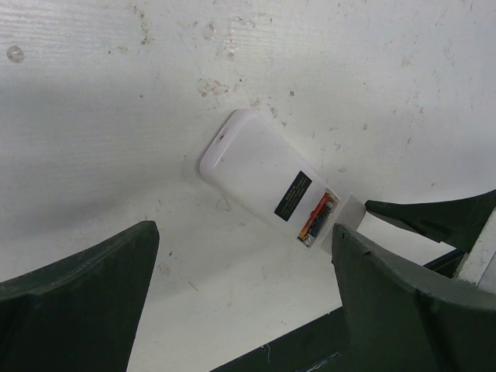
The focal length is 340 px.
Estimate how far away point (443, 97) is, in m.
0.368
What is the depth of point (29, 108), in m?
0.159
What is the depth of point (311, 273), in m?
0.320
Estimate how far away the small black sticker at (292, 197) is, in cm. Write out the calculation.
Actual span ≈ 3.6 cm
Edge pixels: (280, 216), (306, 176)
Span in pixels = sqrt((306 - 280)^2 + (216 - 176)^2) = 48 px
Distance = focal length * actual span / span in pixels = 340 * 3.6 / 48 = 25.5 cm
